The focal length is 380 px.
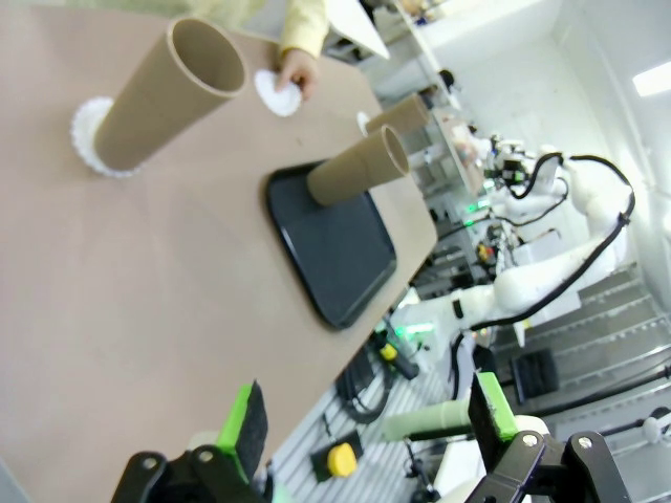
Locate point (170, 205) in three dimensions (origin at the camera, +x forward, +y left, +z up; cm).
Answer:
(39.1, 18.1, 5.6)

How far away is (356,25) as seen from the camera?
1.33m

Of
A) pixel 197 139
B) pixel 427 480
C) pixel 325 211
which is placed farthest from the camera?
pixel 427 480

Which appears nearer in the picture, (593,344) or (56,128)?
(56,128)

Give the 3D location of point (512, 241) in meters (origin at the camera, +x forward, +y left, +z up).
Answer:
(2.795, -1.397, 0.124)

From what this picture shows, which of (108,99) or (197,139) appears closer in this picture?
(108,99)

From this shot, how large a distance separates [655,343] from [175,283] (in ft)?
16.58

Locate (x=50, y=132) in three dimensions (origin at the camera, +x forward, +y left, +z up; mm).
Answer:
(283, 276, 121)

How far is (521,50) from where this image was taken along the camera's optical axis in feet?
13.08

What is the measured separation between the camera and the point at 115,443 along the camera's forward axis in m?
0.26

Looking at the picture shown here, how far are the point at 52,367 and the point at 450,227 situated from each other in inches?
99.29

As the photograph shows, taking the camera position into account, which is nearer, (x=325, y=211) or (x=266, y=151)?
(x=266, y=151)

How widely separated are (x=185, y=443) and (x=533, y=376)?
3.71 m

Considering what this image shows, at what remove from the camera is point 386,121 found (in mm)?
923

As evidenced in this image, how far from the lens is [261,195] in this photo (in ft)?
1.73

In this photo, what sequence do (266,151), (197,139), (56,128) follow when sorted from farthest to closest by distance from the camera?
(266,151) > (197,139) > (56,128)

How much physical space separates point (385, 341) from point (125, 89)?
80.0cm

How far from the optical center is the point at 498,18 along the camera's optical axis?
280.5 centimetres

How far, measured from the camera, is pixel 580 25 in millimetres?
3234

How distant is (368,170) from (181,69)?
0.36 meters

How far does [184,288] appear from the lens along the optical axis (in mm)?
375

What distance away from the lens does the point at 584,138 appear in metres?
4.02

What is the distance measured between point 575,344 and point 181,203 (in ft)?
16.53
